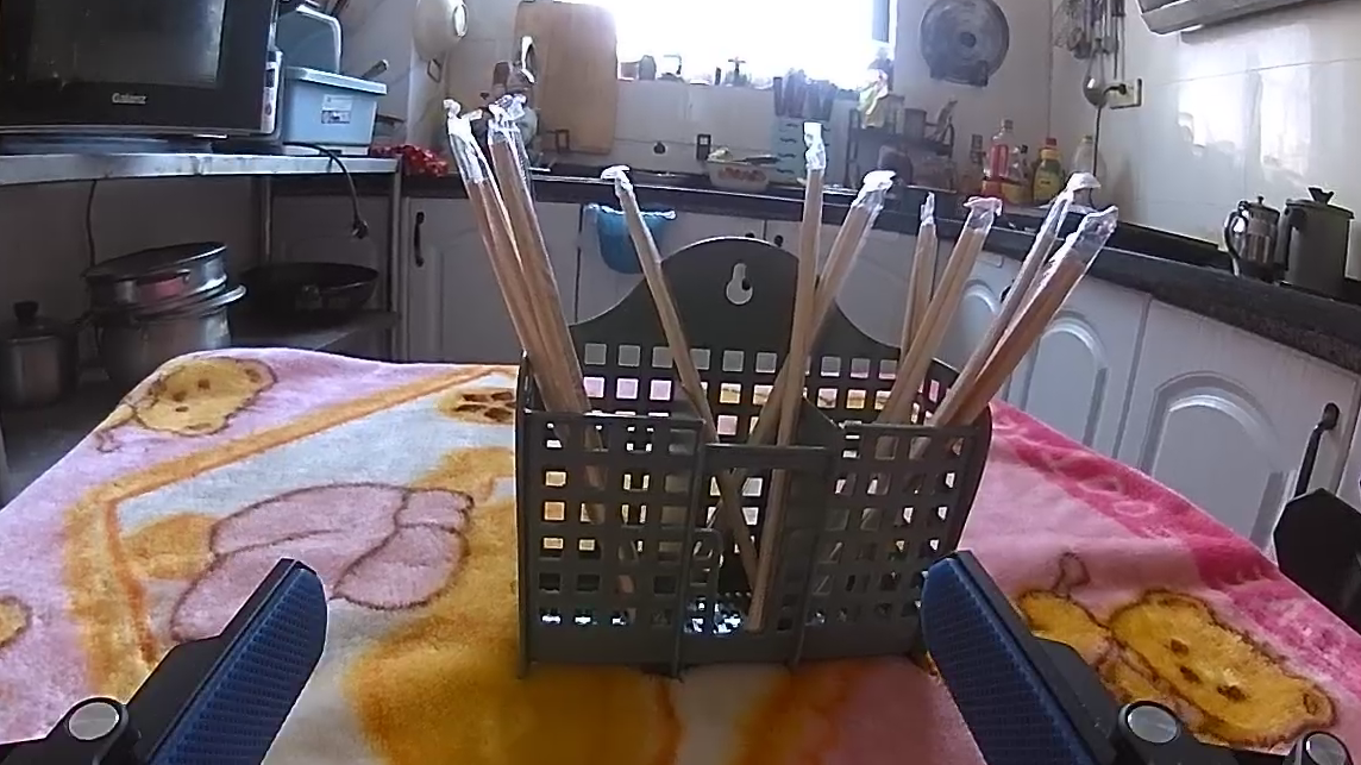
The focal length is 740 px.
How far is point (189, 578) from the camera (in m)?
0.296
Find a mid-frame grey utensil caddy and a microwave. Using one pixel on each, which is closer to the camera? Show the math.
Mid-frame grey utensil caddy: at (629, 566), depth: about 26.1 cm
Microwave: at (42, 18), depth: about 52.9 cm
Comparison: 26.1 < 52.9
Closer: mid-frame grey utensil caddy
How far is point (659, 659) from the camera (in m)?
0.273
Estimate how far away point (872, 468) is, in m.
0.255
